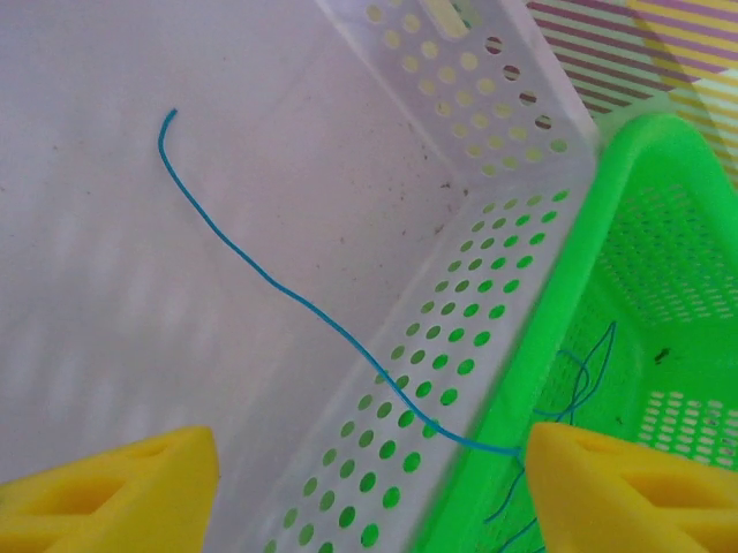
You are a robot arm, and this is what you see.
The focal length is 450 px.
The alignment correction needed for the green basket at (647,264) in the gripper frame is 192 millimeters right and 55 millimeters down.
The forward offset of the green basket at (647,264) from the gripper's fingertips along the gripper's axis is 214 millimeters.
